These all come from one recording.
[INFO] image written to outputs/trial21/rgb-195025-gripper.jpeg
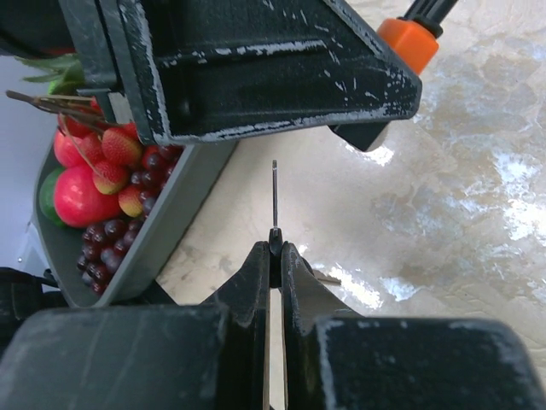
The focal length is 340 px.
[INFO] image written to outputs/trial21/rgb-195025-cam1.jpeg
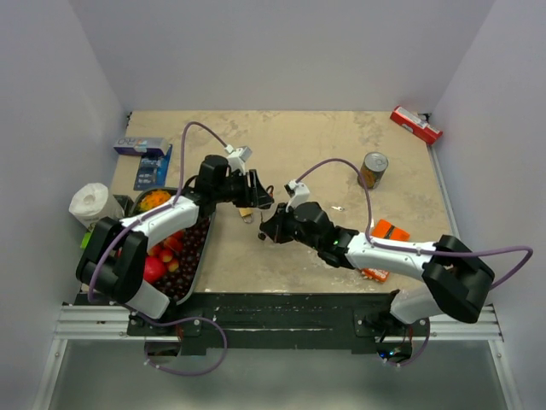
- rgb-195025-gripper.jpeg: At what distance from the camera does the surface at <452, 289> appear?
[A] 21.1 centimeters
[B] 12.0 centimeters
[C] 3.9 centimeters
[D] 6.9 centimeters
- A
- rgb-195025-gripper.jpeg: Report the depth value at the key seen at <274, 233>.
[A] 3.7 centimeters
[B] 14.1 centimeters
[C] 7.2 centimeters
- B
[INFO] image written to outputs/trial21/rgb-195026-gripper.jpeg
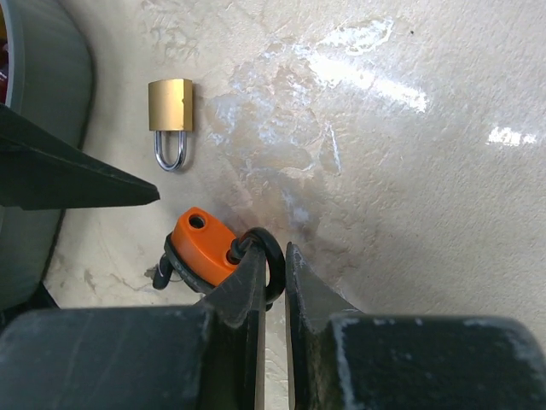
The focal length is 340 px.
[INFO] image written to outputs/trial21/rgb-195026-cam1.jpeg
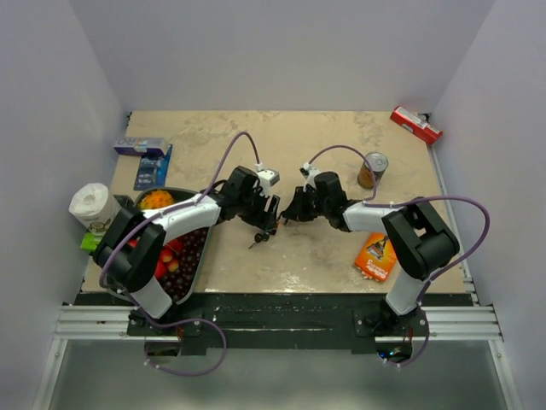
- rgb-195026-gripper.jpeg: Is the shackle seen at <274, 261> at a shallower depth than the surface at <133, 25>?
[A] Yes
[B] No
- A
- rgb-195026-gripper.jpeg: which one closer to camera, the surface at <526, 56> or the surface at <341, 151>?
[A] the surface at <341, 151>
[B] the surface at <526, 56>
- B
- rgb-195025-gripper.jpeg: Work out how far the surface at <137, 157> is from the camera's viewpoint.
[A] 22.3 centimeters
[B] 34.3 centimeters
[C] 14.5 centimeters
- B
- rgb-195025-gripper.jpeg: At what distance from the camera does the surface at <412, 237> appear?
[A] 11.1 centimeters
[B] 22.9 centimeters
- B
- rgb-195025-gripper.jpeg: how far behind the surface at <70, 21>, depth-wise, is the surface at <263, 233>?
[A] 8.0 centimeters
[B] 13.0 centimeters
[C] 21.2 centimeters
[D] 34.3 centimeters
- C
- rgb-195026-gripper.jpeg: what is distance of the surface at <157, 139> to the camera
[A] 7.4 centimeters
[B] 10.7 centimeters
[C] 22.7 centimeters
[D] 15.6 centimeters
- C
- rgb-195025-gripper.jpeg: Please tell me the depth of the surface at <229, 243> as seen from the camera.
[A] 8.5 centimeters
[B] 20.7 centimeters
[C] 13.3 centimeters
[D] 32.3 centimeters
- D
